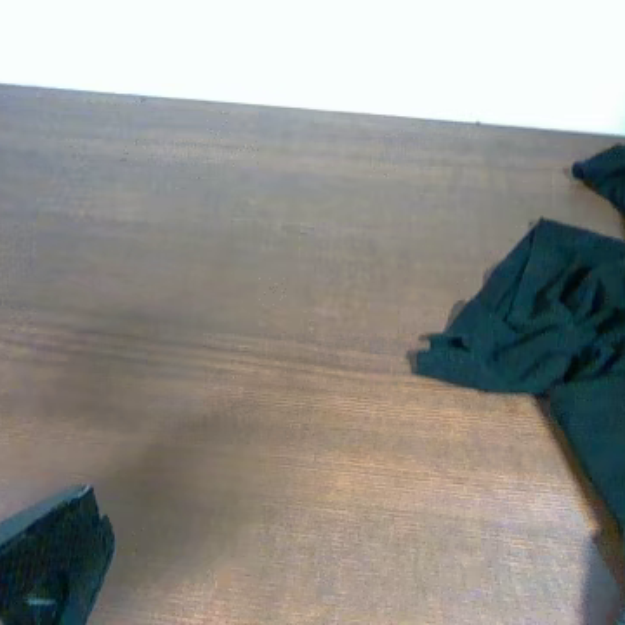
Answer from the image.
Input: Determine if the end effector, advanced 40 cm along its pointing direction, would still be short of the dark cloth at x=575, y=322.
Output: no
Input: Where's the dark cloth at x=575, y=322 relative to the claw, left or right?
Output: right
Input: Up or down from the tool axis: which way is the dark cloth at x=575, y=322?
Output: down
